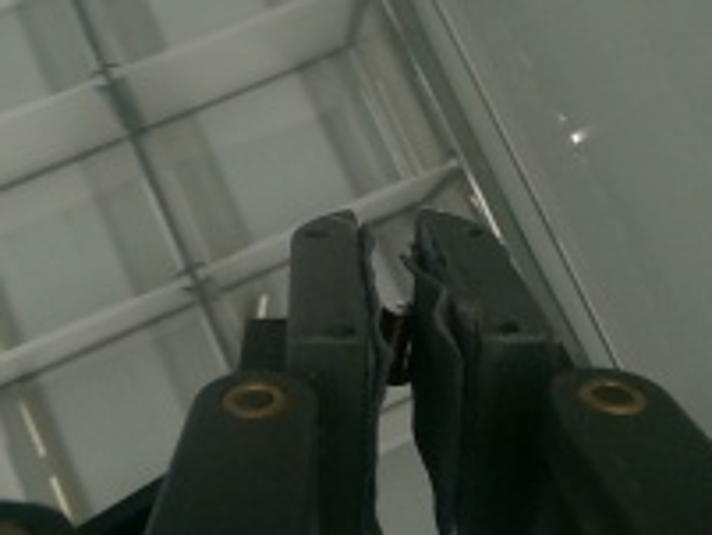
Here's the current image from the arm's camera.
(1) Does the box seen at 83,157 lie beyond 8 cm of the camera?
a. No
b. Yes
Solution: b.
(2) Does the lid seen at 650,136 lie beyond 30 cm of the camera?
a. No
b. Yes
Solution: a.
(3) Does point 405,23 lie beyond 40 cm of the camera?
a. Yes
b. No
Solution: b.
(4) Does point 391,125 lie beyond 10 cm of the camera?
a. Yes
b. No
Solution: a.
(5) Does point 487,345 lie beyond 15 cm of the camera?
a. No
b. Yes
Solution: a.
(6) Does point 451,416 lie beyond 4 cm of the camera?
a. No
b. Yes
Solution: b.
